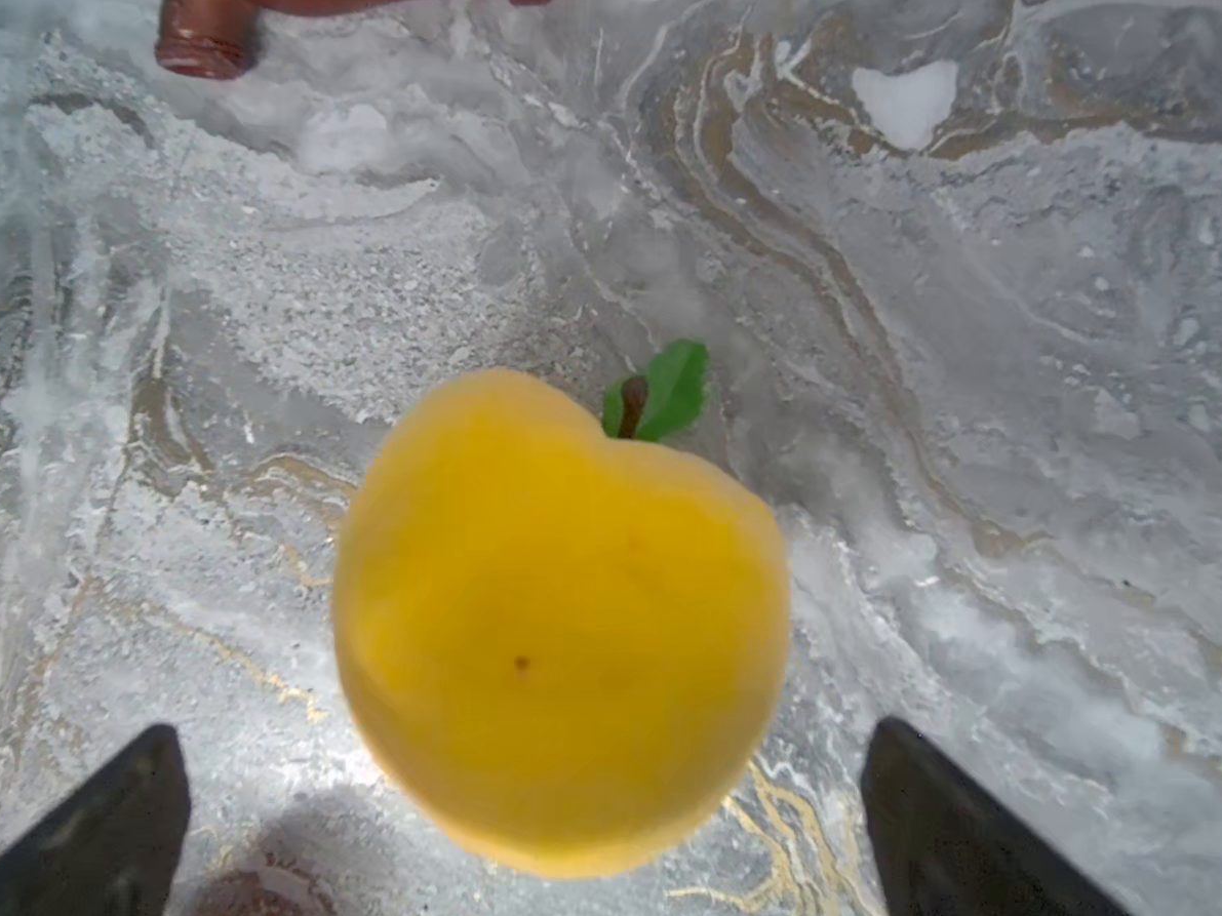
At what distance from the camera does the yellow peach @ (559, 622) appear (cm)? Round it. 9 centimetres.
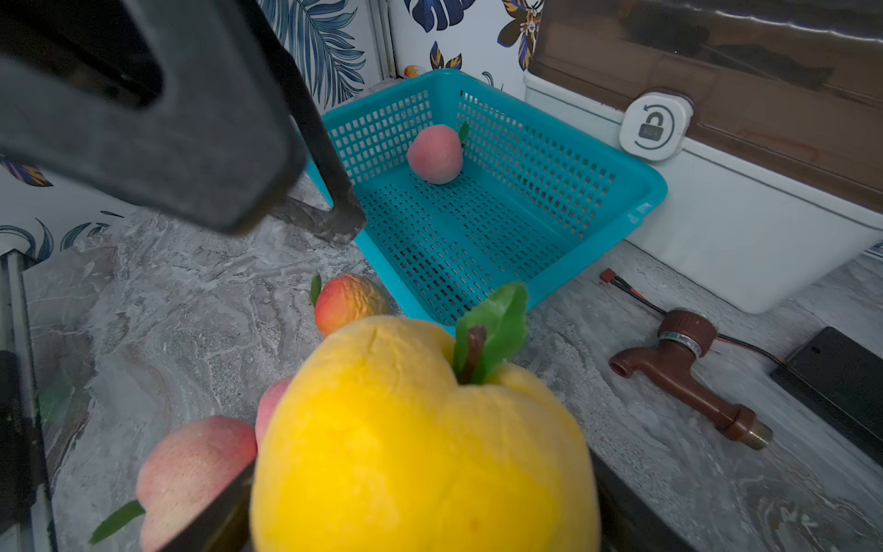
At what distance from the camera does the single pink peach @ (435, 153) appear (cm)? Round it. 42 centimetres.
